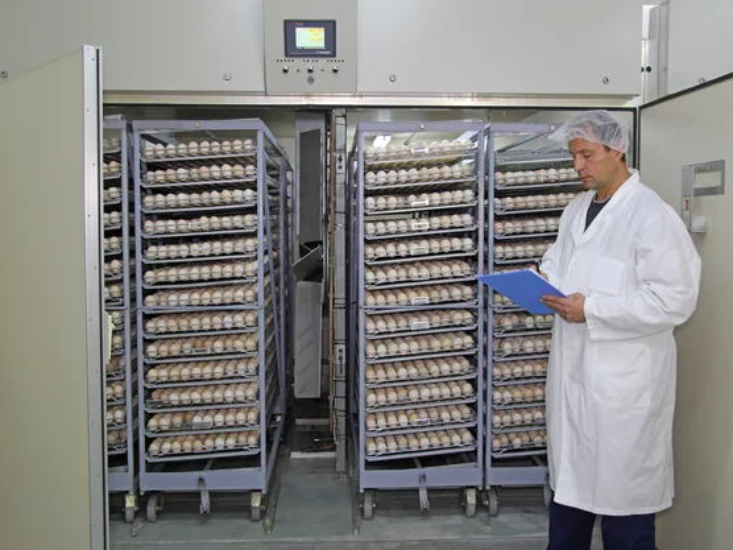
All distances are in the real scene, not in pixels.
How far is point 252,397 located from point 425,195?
4.88 ft

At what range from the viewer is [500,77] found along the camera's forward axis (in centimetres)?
308

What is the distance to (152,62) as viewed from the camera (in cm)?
306

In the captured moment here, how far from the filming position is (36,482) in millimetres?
2070

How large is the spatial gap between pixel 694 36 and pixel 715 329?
1567 millimetres

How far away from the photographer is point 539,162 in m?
3.32

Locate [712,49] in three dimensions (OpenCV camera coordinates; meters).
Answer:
(1.76, -1.14, 2.88)

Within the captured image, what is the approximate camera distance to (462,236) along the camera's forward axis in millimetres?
3422

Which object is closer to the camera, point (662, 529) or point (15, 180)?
point (15, 180)

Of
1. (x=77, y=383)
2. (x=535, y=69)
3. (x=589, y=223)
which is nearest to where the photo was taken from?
(x=77, y=383)

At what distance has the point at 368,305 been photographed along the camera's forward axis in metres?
3.15

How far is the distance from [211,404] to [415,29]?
236 centimetres

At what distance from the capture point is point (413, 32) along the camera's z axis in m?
3.06

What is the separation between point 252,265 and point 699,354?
7.35 ft

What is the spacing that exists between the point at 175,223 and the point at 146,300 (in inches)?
17.7

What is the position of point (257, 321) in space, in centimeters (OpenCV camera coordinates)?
(-61, 26, 321)

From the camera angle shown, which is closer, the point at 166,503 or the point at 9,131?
the point at 9,131

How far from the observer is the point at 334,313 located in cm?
346

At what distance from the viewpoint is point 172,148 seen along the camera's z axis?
311cm

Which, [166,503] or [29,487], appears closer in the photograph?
[29,487]

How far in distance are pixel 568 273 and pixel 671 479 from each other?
92 centimetres

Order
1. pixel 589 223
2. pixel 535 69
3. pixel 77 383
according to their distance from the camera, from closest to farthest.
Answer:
1. pixel 77 383
2. pixel 589 223
3. pixel 535 69

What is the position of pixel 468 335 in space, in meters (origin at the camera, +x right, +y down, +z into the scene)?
(0.59, 0.35, 3.28)
